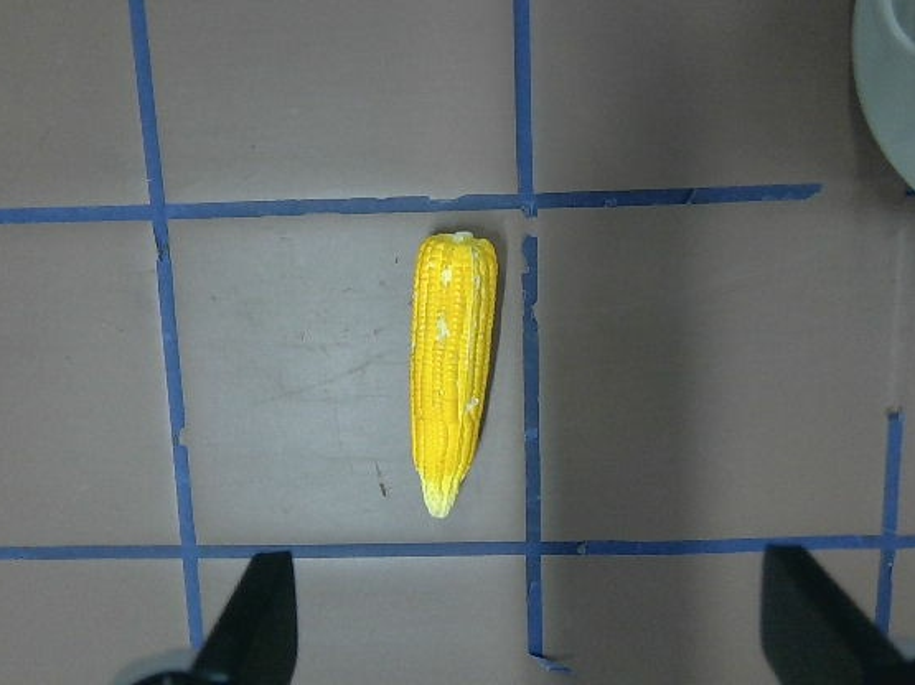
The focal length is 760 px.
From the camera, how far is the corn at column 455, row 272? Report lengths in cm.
44.3 centimetres.
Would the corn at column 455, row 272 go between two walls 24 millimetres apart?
nope
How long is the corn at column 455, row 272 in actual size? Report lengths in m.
Best guess, 0.182 metres.
